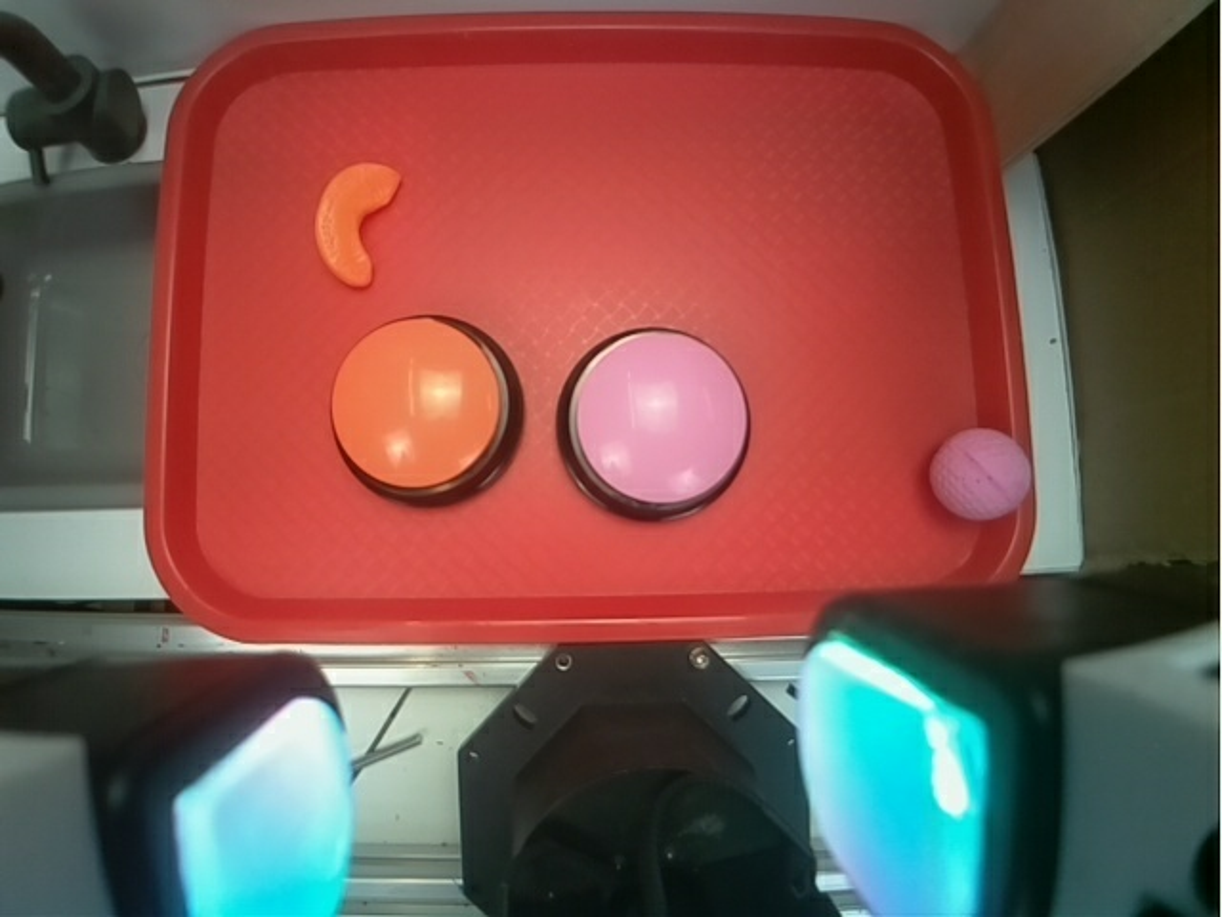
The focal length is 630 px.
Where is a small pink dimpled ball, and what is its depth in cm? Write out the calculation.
Location: (978, 472)
Opposite edges: (928, 474), (1032, 474)
Size in pixels = 1032 − 928 = 104 px
Real size ≈ 4.3 cm
Distance = focal length × real size / size in pixels = 630 × 4.3 / 104 = 26.0 cm
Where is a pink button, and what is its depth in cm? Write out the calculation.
Location: (655, 419)
Opposite edges: (654, 329), (654, 520)
Size in pixels = 520 − 329 = 191 px
Real size ≈ 8.5 cm
Distance = focal length × real size / size in pixels = 630 × 8.5 / 191 = 28.0 cm
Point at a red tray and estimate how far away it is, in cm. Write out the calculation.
Location: (611, 117)
Opposite edges: (153, 336), (1018, 318)
Size in pixels = √((1018 − 153)² + (336 − 318)²) = 865 px
Real size ≈ 41.7 cm
Distance = focal length × real size / size in pixels = 630 × 41.7 / 865 = 30.4 cm
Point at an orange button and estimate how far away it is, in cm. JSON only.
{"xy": [422, 407], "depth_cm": 26.6}
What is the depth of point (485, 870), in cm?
25.4
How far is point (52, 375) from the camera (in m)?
0.30
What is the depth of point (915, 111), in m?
0.32
